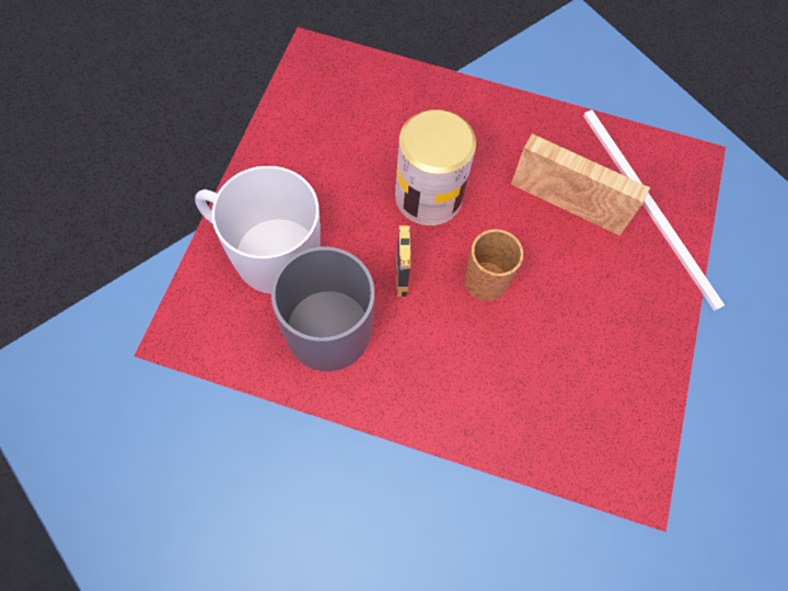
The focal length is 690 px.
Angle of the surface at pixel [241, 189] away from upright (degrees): 2
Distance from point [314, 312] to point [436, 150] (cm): 20
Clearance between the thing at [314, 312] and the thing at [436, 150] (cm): 11
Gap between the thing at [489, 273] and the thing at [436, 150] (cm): 5
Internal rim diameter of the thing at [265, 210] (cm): 9
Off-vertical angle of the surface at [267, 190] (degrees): 3
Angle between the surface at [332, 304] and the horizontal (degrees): 0
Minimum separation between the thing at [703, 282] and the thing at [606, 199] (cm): 3
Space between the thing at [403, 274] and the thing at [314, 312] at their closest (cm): 3
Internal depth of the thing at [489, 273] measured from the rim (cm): 6
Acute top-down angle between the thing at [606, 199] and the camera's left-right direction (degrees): 29
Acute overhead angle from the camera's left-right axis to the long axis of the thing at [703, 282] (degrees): 66
